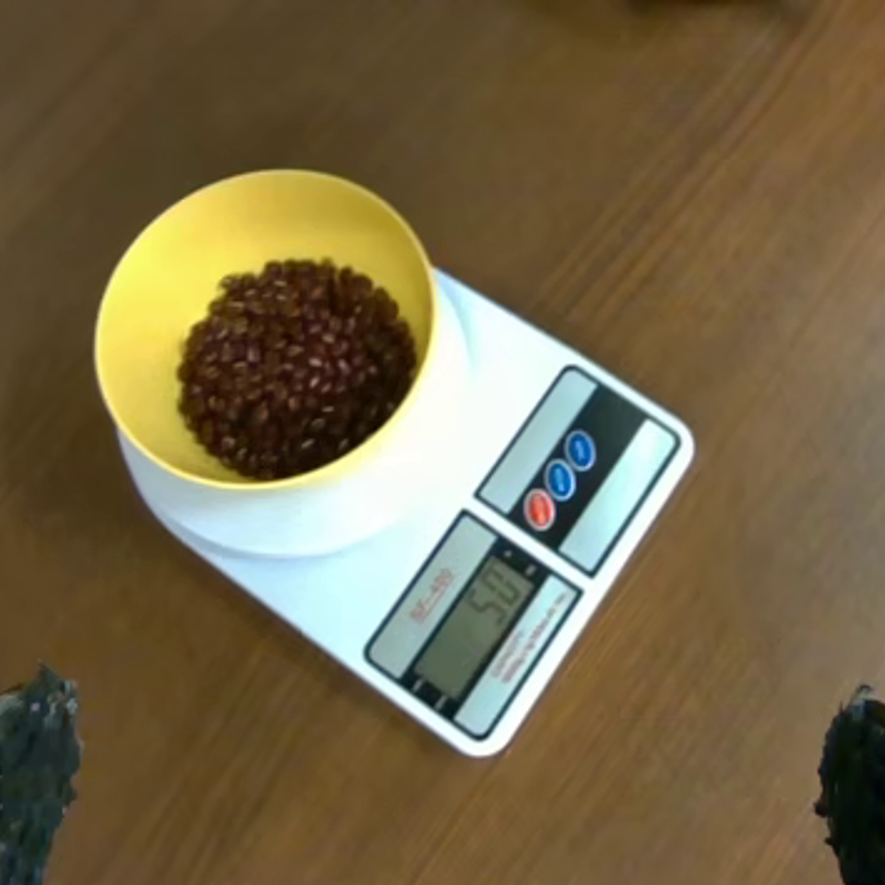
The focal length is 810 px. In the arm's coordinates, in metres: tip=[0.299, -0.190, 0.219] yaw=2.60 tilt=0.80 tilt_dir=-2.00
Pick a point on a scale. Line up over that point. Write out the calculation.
Scale: at (512, 355)
Spot straight below the gripper: (524, 734)
Offset right in the image ≈ -0.003 m
Offset up in the image ≈ 0.148 m
Image right, in the arm's axes = (cos(yaw), sin(yaw)) = (cos(2.60), sin(2.60)) = (-0.857, 0.516)
Image up, in the arm's axes = (-sin(yaw), cos(yaw)) = (-0.516, -0.857)
Move = offset right * image right + offset up * image up = -0.003 * (-0.857, 0.516) + 0.148 * (-0.516, -0.857) = (-0.074, -0.128) m
Target = tip + move = (0.299, -0.190) + (-0.074, -0.128) = (0.225, -0.318) m
Distance to move = sqrt((-0.074)^2 + (-0.128)^2) = 0.148 m
Lined up before moving (within 0.02 m)? 0.148 >= 0.02, so no
